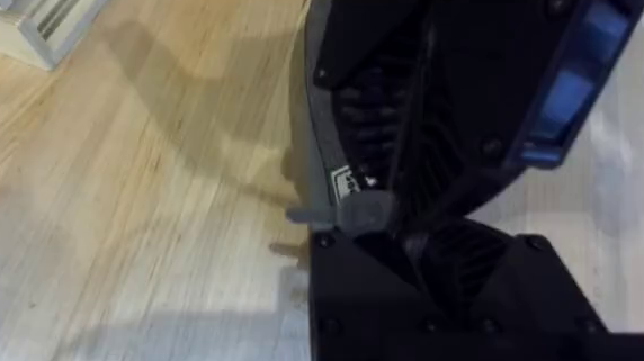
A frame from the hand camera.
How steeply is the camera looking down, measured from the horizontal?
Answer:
66 deg.
